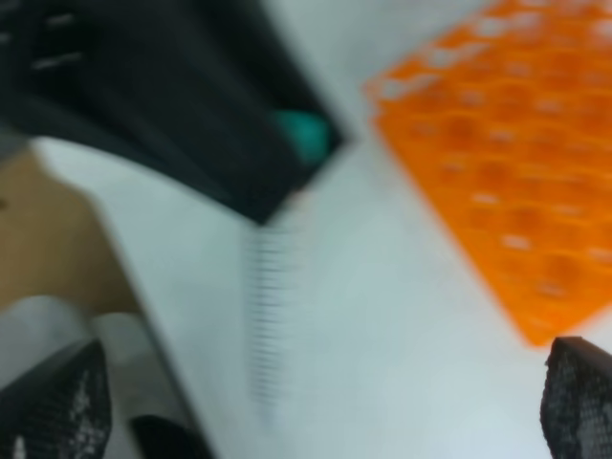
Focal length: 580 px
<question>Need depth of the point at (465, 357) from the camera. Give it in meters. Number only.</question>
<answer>0.399</answer>
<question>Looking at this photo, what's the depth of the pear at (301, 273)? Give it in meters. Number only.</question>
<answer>no pear visible</answer>
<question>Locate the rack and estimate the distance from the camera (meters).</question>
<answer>(497, 163), 0.365 m</answer>
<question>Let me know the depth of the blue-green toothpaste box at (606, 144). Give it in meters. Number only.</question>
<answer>not in frame</answer>
